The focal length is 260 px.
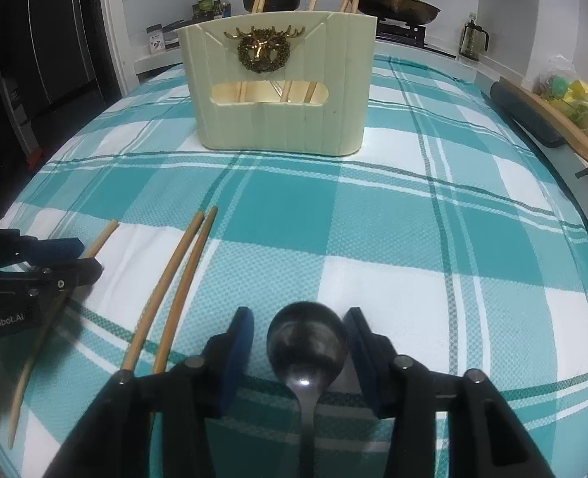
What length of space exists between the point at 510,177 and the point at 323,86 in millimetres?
227

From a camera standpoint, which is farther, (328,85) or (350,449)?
(328,85)

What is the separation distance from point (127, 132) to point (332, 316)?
0.364 metres

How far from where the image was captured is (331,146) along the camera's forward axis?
0.203 meters

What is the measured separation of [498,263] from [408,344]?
0.098 meters

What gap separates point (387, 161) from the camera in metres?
0.207

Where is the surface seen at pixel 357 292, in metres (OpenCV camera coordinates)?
(0.034, 0.029, 0.132)

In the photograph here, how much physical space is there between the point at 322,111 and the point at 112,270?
0.194 m

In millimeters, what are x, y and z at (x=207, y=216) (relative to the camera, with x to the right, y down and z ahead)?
(-60, -16, 170)

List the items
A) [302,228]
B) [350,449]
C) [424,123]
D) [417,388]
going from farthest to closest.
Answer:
[424,123] → [302,228] → [350,449] → [417,388]

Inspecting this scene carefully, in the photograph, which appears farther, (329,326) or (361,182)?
(361,182)

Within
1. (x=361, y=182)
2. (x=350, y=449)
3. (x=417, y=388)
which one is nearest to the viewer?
(x=417, y=388)

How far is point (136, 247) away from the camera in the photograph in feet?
0.507

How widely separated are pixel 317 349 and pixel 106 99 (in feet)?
3.301

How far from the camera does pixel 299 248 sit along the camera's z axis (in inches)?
5.95

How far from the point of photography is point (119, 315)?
12.2 centimetres

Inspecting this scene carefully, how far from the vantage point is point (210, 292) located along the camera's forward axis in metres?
0.134

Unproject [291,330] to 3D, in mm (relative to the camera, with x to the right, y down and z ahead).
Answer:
(-1, 36, 95)

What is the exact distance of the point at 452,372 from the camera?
99mm

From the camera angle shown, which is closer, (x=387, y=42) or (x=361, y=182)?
(x=361, y=182)

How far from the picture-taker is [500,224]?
159 millimetres

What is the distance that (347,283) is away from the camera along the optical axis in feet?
0.446

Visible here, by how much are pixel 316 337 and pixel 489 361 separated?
10.4 centimetres
